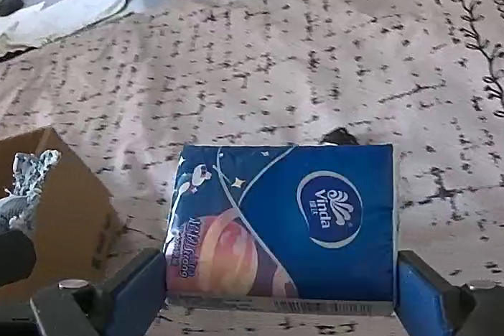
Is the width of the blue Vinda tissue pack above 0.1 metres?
no

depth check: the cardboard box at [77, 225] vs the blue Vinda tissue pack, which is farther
cardboard box

